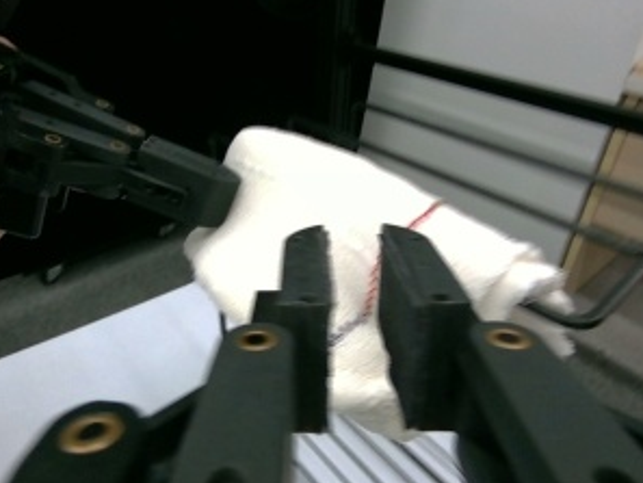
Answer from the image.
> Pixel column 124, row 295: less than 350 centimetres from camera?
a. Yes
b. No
a
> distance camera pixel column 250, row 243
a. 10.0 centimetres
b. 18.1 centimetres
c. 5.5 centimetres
b
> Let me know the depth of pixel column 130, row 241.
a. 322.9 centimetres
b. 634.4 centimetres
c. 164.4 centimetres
c
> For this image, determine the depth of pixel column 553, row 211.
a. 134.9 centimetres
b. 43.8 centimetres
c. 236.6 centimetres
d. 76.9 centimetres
a
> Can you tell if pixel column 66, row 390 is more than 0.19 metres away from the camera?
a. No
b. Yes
b
